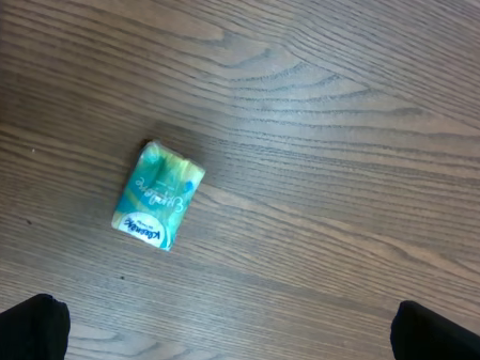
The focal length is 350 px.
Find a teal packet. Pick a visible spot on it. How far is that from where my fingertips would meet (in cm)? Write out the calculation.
Where the fingertips would meet: at (222, 316), depth ≈ 9.5 cm
Teal packet: at (166, 176), depth ≈ 26.3 cm
Forward = object depth - fingertip depth = 26.3 - 9.5 = 16.8 cm
Right of the fingertips ≈ -4.4 cm
Down from the fingertips ≈ -4.6 cm
Total distance = √(forward² + right² + down²) = √(16.8² + (-4.4)² + (-4.6)²) = 18.0 cm
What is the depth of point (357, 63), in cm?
28.9
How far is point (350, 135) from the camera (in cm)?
30.4
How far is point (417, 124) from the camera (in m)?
0.308
